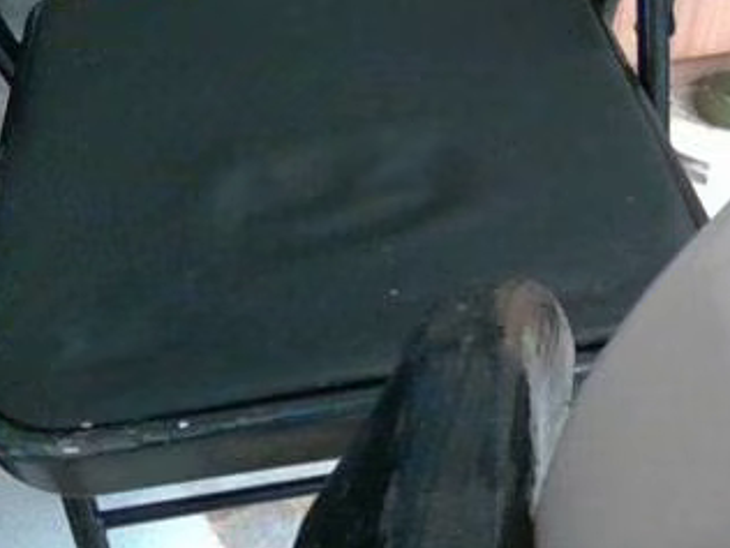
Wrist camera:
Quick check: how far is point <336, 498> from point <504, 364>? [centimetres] 1.7
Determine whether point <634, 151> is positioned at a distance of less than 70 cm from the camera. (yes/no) Yes.
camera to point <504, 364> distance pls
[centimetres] 7.5
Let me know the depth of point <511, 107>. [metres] 0.548
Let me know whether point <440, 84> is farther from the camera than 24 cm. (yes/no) Yes.
